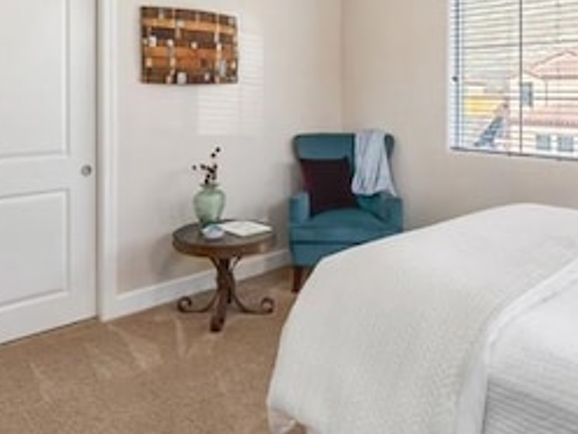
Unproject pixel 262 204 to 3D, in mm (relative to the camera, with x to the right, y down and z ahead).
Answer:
(-175, -128, 4079)

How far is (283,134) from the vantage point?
4110mm

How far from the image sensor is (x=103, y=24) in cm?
312

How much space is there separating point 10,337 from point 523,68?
3.16 metres

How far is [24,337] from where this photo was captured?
321cm

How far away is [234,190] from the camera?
12.8 feet

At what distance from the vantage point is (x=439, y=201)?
12.7ft

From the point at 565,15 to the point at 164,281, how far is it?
110 inches

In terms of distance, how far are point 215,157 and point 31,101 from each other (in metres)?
1.16

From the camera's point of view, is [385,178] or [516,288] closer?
[516,288]

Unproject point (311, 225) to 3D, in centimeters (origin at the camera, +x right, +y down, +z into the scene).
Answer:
(14, 1, 366)

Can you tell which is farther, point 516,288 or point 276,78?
point 276,78

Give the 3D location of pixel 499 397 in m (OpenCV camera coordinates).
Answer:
(0.47, 0.38, 1.39)

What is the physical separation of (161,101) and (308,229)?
1.17m

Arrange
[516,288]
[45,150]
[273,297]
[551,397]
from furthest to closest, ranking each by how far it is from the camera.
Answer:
[273,297] → [45,150] → [516,288] → [551,397]

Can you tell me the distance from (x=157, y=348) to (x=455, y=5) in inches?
106

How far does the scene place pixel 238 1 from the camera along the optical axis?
3.68 meters

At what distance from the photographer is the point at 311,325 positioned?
1.82m

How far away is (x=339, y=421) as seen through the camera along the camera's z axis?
1669 mm

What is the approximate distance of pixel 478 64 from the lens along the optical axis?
3.59m

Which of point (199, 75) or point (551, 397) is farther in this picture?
point (199, 75)

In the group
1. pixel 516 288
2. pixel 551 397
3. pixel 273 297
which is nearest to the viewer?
pixel 551 397

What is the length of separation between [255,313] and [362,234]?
0.77 meters
